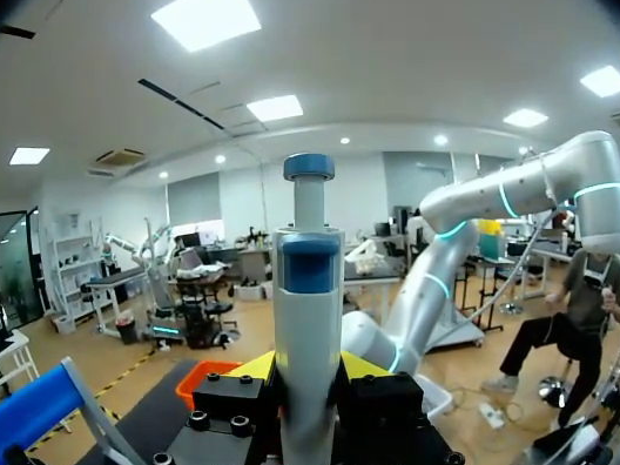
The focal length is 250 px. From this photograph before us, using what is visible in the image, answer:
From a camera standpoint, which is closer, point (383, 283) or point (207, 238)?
point (383, 283)

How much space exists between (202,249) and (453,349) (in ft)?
15.97

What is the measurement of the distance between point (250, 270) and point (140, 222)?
3.24 meters

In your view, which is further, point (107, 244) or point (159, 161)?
point (159, 161)

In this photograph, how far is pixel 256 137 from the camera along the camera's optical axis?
3.66m

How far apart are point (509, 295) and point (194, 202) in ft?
21.53

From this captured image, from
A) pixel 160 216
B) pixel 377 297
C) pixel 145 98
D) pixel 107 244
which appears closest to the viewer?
pixel 145 98

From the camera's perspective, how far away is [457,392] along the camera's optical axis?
120.3 centimetres

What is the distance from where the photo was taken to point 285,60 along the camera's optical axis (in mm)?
1854

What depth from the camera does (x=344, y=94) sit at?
103.70 inches

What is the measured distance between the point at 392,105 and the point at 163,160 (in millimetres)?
3748

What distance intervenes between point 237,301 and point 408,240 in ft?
10.91

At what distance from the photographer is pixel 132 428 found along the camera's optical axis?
33.7 centimetres

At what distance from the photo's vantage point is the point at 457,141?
401.3 cm

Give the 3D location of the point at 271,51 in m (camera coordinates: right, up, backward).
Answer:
(-0.307, 1.546, -1.679)

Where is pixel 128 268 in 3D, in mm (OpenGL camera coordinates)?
(-3835, -648, -4227)

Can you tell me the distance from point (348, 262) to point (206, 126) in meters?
2.60

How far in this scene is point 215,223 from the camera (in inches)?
217.32

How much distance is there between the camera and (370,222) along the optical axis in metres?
5.15

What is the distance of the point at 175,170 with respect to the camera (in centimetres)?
462.0

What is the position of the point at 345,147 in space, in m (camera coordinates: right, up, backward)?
(0.698, 1.681, -4.676)

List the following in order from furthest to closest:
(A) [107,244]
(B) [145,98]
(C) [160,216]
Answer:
(C) [160,216], (A) [107,244], (B) [145,98]

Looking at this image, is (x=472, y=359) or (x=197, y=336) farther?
(x=197, y=336)
